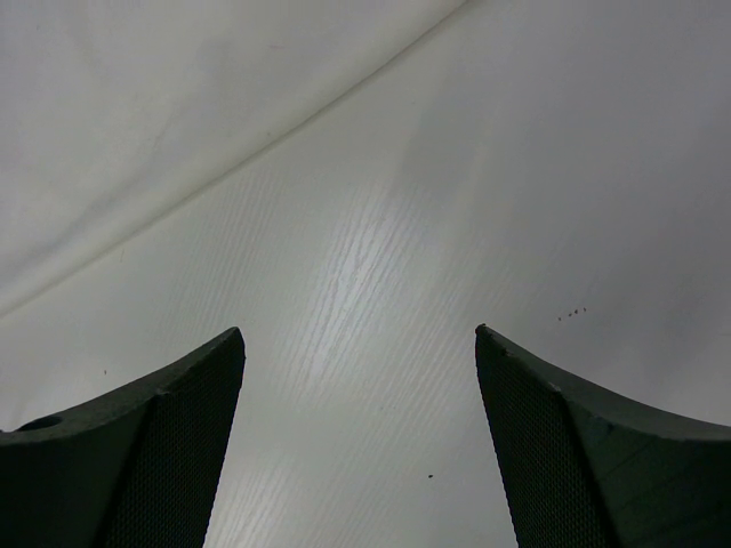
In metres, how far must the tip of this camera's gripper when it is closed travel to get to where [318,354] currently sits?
0.137

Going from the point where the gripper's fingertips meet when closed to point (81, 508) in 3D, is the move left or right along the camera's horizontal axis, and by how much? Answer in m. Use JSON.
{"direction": "left", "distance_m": 0.039}

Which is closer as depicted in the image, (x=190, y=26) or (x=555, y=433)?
(x=555, y=433)

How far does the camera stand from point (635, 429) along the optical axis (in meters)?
0.066

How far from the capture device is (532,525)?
3.93 inches

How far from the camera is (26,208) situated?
0.379 metres

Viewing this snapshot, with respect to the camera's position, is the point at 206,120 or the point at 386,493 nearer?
the point at 386,493

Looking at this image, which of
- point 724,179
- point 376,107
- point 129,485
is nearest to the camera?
point 129,485

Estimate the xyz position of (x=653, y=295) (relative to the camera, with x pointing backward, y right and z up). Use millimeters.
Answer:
(-209, 138, -9)

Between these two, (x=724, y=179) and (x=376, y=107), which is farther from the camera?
(x=376, y=107)

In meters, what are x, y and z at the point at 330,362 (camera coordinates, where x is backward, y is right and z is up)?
(-0.277, -0.020, -0.054)

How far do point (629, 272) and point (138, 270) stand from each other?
321mm

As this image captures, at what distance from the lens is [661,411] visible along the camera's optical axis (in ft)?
0.263

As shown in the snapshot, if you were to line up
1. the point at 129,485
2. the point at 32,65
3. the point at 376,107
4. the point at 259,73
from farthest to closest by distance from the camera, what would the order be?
the point at 32,65, the point at 259,73, the point at 376,107, the point at 129,485

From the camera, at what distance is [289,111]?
0.906 feet

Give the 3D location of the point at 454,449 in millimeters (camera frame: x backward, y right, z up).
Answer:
(-251, 51, -98)

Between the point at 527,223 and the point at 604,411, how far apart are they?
163 mm

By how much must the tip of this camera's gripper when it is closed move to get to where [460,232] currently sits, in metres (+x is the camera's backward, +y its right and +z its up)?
(-0.093, 0.055, 0.044)

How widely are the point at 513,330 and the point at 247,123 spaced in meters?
0.207

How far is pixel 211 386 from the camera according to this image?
117 millimetres

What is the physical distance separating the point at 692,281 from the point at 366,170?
17.2cm

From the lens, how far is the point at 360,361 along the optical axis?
0.885ft

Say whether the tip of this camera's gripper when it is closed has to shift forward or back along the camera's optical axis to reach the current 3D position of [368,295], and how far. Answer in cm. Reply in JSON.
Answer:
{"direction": "forward", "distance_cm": 11.6}

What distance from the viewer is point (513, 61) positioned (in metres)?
0.225

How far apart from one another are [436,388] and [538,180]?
12.5 cm

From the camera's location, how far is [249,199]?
0.957 ft
